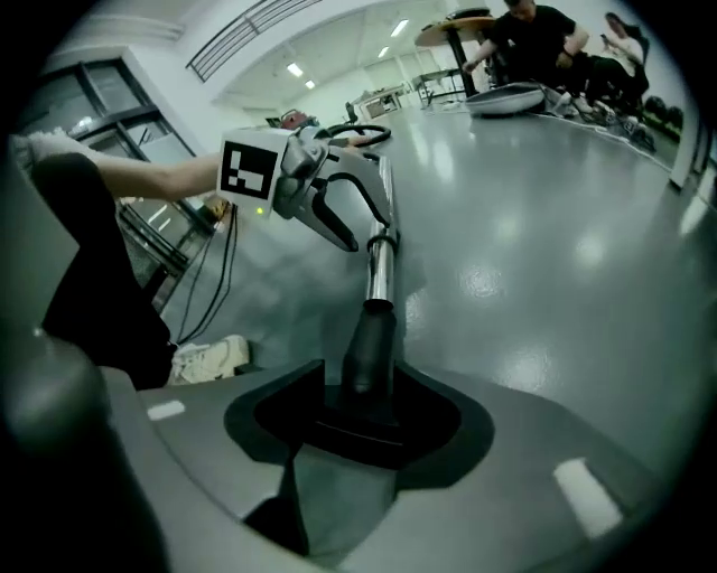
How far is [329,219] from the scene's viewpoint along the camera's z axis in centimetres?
23.5

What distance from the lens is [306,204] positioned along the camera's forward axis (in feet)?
0.697

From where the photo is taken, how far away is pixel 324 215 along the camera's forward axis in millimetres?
229

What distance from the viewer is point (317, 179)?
0.644 ft

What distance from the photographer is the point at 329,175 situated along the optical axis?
19.3 centimetres

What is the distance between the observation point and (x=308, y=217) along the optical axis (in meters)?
0.222

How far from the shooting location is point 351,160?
7.62 inches
